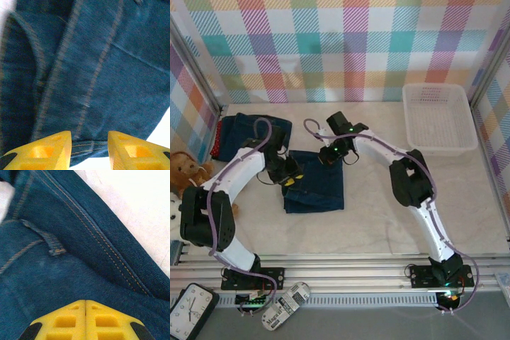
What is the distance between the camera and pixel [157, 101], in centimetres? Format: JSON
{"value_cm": 20.5}

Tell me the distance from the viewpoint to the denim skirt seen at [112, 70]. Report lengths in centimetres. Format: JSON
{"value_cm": 14.7}

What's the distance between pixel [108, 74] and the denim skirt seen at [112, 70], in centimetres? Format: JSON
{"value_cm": 0.6}

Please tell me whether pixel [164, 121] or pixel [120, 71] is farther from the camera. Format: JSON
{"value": "pixel [164, 121]"}

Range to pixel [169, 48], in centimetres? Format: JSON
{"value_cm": 16.8}

